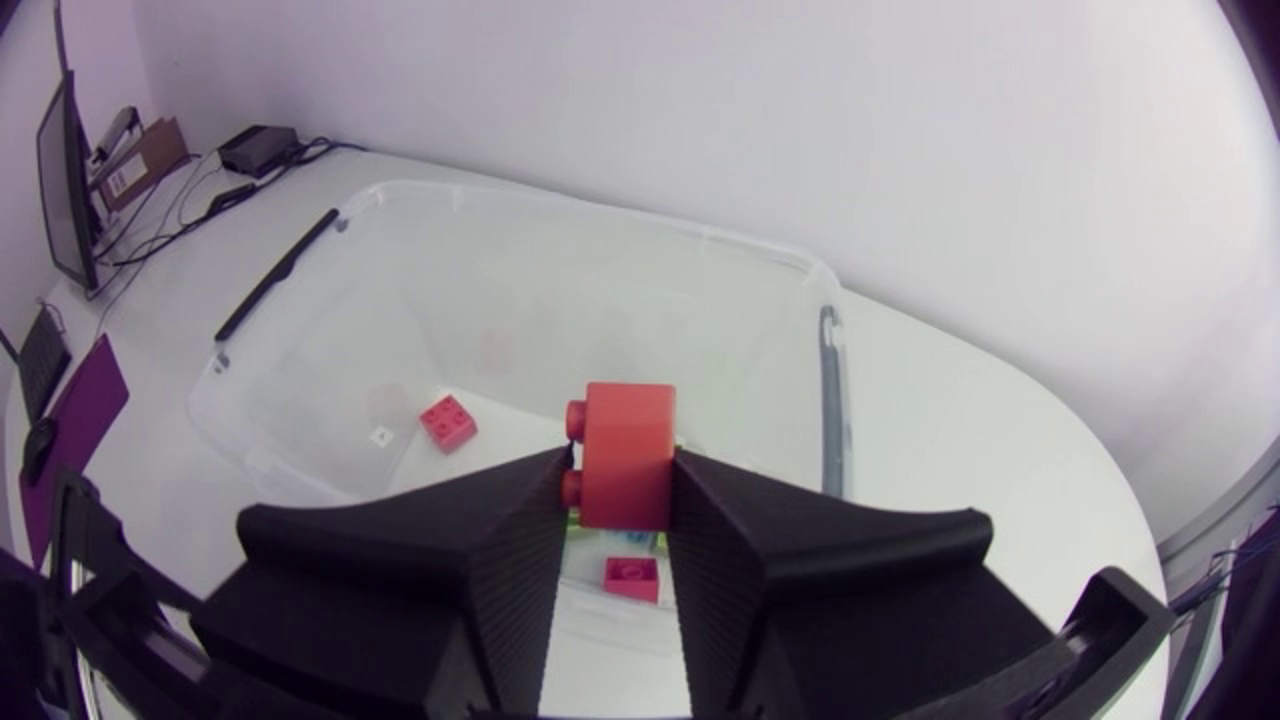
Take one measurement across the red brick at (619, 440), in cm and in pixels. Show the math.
Actual span ≈ 3.1 cm
Opposite edges: (613, 528), (624, 384)
Span in pixels = sqrt((624 - 613)^2 + (528 - 384)^2) = 144 px
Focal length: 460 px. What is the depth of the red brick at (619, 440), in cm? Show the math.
Distance = focal length * actual span / span in pixels = 460 * 3.1 / 144 = 9.9 cm
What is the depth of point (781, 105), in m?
0.382
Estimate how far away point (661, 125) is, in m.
0.454
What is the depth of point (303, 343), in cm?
21.3
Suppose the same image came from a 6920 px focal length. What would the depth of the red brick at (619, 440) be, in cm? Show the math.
Distance = focal length * actual span / span in pixels = 6920 * 3.1 / 144 = 149.0 cm
